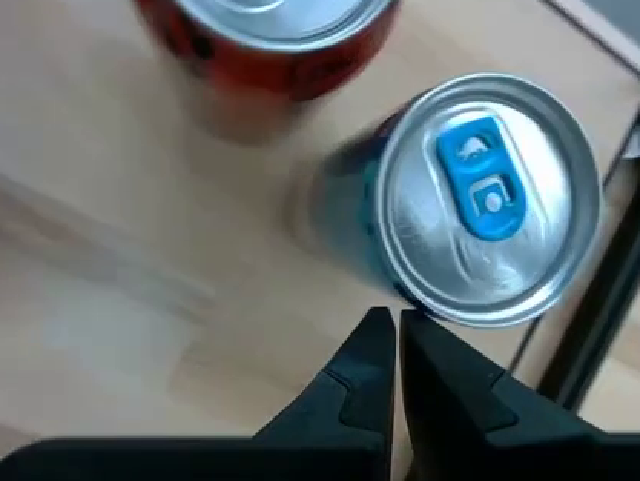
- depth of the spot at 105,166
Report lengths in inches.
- About 8.5 in.
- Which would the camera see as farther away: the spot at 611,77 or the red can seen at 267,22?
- The spot at 611,77.
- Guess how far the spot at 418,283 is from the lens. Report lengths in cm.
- About 10.1 cm.
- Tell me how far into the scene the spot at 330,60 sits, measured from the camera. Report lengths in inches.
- About 4.3 in.
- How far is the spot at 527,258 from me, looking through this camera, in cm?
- About 10.6 cm.
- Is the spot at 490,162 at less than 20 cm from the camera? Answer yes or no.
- Yes.
